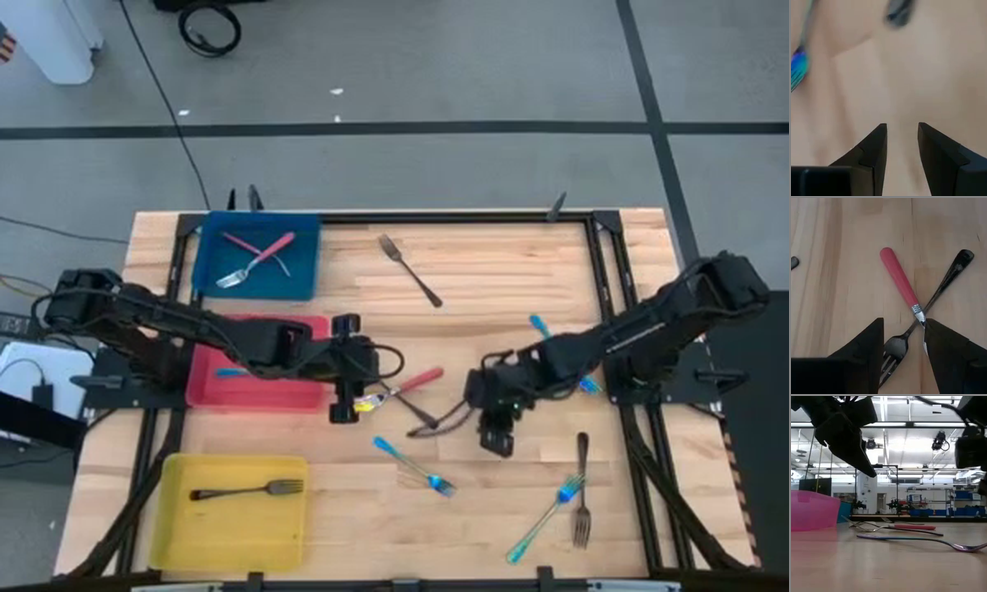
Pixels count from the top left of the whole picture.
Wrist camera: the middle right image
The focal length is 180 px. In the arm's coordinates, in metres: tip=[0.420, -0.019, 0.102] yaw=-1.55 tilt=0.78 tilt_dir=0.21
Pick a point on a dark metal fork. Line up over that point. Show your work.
Dark metal fork: at (937, 292)
Where the gripper would land: (918, 350)
Gap right in the picture ≈ 0.027 m
Gap up in the picture ≈ 0.066 m
Picture right, in the arm's axes = (cos(yaw), sin(yaw)) = (cos(-1.55), sin(-1.55)) = (0.021, -1.000)
Picture up, in the arm's axes = (-sin(yaw), cos(yaw)) = (1.000, 0.021)
Move = gap right × picture right + gap up × picture up = 0.027 × (0.021, -1.000) + 0.066 × (1.000, 0.021) = (0.067, -0.026) m
Goal = tip + move = (0.420, -0.019) + (0.067, -0.026) = (0.487, -0.045) m
Length of the move = √(0.067² + (-0.026)²) = 0.072 m
Lined up before the move (within 0.02 m)? 0.072 ≥ 0.02, so no
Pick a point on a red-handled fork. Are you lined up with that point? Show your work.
Red-handled fork: at (901, 284)
Where the gripper would land: (918, 350)
Gap right in the picture ≈ -0.016 m
Gap up in the picture ≈ 0.080 m
Picture right, in the arm's axes = (cos(yaw), sin(yaw)) = (cos(-1.55), sin(-1.55)) = (0.021, -1.000)
Picture up, in the arm's axes = (-sin(yaw), cos(yaw)) = (1.000, 0.021)
Move = gap right × picture right + gap up × picture up = -0.016 × (0.021, -1.000) + 0.080 × (1.000, 0.021) = (0.080, 0.018) m
Goal = tip + move = (0.420, -0.019) + (0.080, 0.018) = (0.500, -0.001) m
Length of the move = √(0.080² + 0.018²) = 0.082 m
Lined up (within 0.02 m)? 0.082 ≥ 0.02, so no
